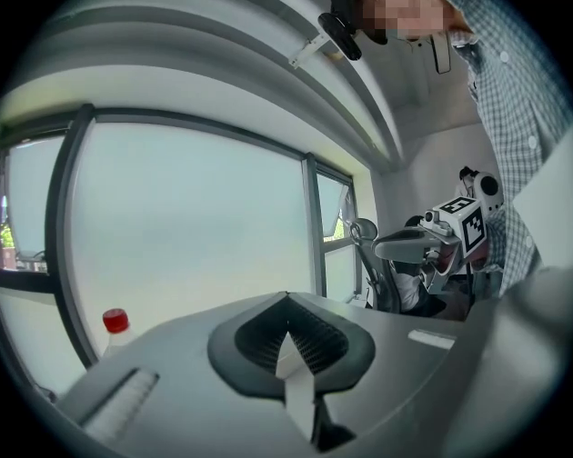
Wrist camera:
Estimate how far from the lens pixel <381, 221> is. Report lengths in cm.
Maybe 186.8 cm.

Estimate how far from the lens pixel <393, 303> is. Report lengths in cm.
Maybe 70.2 cm.

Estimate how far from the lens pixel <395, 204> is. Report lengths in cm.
Maybe 224.1 cm.

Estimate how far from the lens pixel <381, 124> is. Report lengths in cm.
Maybe 112.9 cm.

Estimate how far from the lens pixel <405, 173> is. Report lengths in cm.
Maybe 202.2 cm.

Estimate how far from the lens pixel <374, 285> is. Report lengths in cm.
Maybe 89.7 cm.

